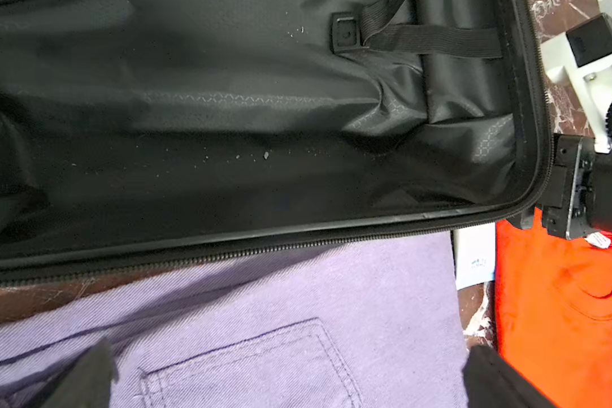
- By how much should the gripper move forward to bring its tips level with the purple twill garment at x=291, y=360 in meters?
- About 0.100 m
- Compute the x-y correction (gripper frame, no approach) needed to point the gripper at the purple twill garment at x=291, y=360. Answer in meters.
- Right: 0.004 m and down: 0.133 m
